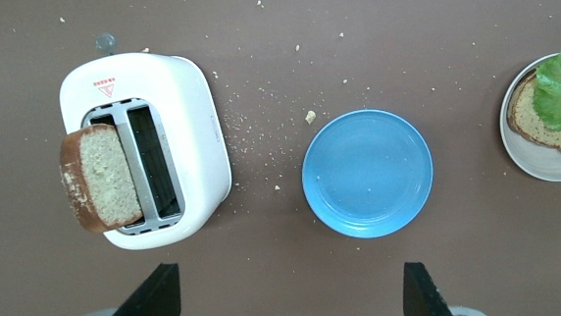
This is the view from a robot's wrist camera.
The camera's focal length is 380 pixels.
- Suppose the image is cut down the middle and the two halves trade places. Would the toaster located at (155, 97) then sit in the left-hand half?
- No.
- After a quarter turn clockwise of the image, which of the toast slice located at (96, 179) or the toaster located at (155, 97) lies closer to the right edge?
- The toaster.
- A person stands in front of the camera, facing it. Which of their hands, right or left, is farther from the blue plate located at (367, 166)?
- Right.
